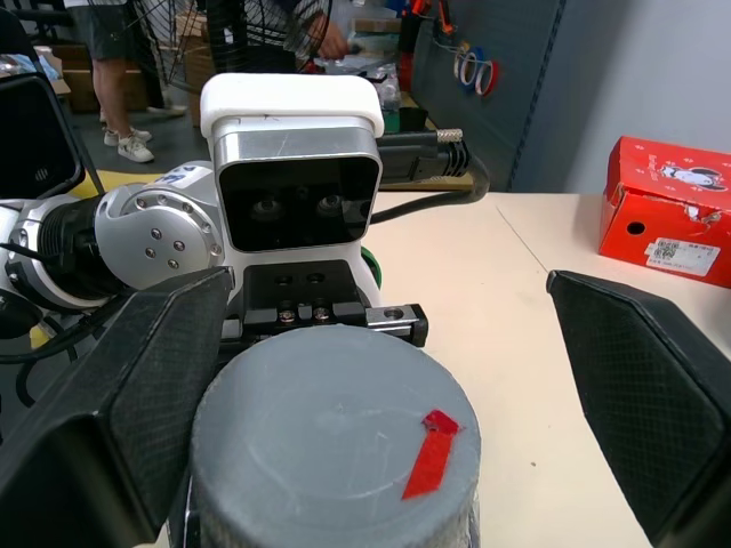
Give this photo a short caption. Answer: Robot arm at a workshop table
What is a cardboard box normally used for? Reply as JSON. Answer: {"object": "cardboard box", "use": "storing or carrying things"}
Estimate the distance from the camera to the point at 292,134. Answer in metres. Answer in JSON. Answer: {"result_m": 0.115}
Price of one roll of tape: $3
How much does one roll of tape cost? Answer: One roll of tape costs $3.
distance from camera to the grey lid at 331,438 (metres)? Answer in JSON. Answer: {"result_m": 0.070}
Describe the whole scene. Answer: A round grey object with a small piece of red on top sits in front of a white and silver robot arm at a pale table. Dark gripper fingers reach in from both sides, and a red box lies on the right. Behind the table are people's legs, a fan and rolls of coloured tape hanging up.
